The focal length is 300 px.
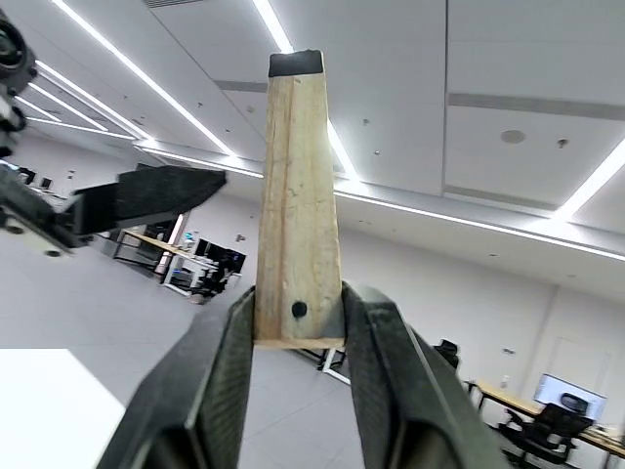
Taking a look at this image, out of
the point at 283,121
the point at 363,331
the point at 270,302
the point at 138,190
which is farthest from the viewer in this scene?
the point at 138,190

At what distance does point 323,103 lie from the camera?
0.13 meters

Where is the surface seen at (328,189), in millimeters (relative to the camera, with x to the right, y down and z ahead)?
(8, -28, 114)

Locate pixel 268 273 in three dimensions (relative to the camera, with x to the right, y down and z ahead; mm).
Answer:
(-13, 4, 101)

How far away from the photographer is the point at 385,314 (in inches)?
2.84

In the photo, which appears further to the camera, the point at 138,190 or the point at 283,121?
the point at 138,190

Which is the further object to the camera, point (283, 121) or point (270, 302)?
point (283, 121)

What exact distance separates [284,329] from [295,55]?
13.0cm

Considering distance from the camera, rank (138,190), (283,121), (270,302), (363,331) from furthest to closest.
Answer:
(138,190) > (283,121) > (270,302) > (363,331)

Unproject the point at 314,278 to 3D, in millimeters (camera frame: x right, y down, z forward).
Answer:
(3, 6, 99)

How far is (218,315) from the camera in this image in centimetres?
7.5

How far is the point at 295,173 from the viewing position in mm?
117

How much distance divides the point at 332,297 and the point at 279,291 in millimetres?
17

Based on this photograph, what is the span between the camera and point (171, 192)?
0.18 metres

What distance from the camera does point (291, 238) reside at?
0.346 ft

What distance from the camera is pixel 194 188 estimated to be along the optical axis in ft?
0.58

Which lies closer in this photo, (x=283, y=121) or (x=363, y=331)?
(x=363, y=331)

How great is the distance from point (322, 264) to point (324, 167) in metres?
0.04

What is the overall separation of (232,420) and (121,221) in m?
0.15

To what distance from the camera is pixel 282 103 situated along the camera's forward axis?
132 millimetres

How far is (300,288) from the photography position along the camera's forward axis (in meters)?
0.10

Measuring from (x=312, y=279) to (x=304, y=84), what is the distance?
0.310ft

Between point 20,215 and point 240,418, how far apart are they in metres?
0.17
